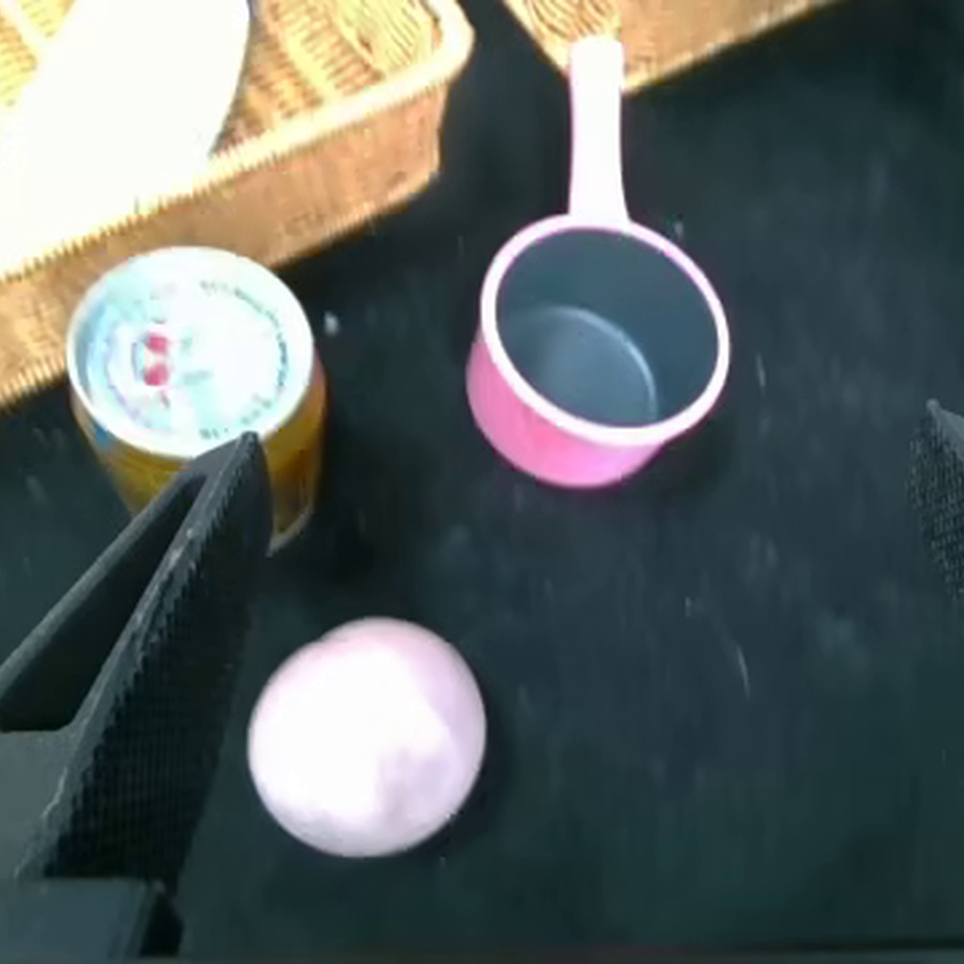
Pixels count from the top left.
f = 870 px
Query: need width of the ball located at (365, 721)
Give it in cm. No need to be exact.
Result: about 7cm
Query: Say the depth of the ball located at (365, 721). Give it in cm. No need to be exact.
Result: about 24cm
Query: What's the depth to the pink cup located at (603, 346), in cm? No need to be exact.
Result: about 35cm
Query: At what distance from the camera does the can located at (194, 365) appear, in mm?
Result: about 223mm
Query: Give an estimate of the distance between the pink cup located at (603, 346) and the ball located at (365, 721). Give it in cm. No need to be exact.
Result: about 18cm
